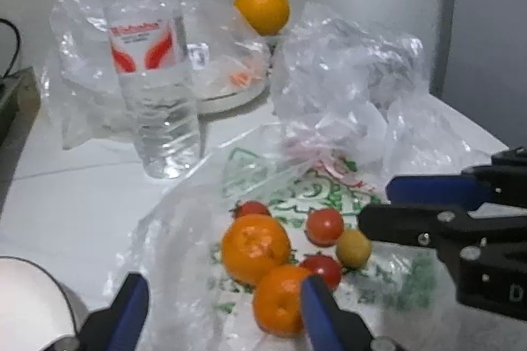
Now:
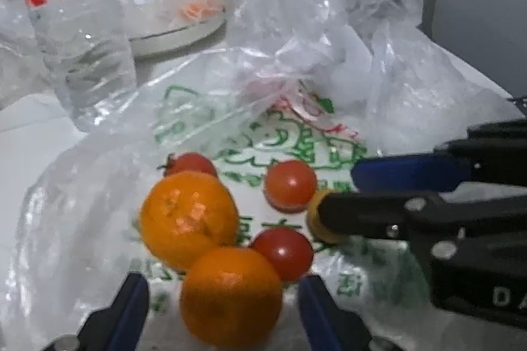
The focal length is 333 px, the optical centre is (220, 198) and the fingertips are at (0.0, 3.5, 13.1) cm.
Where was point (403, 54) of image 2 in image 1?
[411, 122]
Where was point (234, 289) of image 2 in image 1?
[293, 293]
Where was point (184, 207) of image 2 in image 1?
[257, 238]
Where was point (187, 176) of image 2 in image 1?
[254, 217]
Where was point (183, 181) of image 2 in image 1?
[254, 220]
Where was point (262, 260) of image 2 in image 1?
[310, 273]
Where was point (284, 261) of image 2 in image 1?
[323, 277]
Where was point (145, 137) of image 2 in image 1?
[217, 188]
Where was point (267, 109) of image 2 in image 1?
[307, 169]
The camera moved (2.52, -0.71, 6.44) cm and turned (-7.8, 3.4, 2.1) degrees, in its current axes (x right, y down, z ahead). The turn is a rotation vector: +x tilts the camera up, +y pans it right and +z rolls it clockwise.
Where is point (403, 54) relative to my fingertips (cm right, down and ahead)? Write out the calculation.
Same point in image 1: (411, 122)
Lens distortion: too large to triangulate
Depth by eye ≈ 19.8 cm
Right of the camera ≈ 13.2 cm
Down from the camera ≈ -10.5 cm
From the fingertips = (right, down, depth) - fingertips = (13.2, -10.5, 19.8) - (0.0, 3.5, 13.1) = (13.2, -14.0, 6.7) cm
Would the fingertips close on that exact spot? no
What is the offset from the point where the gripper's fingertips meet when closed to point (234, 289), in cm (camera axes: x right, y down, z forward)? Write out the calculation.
Same point in image 1: (293, 293)
Lens distortion: small
Without the rotation = (293, 293) rotated by (7.8, -3.4, -2.1) degrees = (273, 243)
Shift in y = 243 - 289 = -46 px
Pixels from centre = 243 - 198 = 45 px
Depth = (focal length × move down - pixels from centre × move ahead) / shift = (333 × (-0.71) - 45 × 6.44) / (-46) = (-236.43 - 289.8) / (-46) = -526.23 / (-46) = 11.4 cm
Right of the camera = (x - centre x) × depth / focal length = (234 - 220) × 11.4 / 333 = 0.5 cm
Down from the camera = (y - centre y) × depth / focal length = (289 - 198) × 11.4 / 333 = 3.1 cm
From the fingertips = (right, down, depth) - fingertips = (0.5, 3.1, 11.4) - (0.0, 3.5, 13.1) = (0.5, -0.4, -1.7) cm
Would the fingertips close on that exact spot? yes
